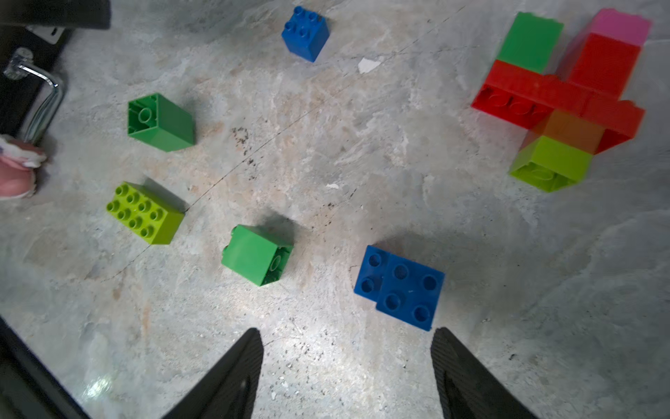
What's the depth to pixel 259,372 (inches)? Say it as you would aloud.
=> Four inches.
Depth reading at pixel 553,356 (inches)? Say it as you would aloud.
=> Seven inches.
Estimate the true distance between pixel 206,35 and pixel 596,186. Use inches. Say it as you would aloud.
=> Sixteen inches.
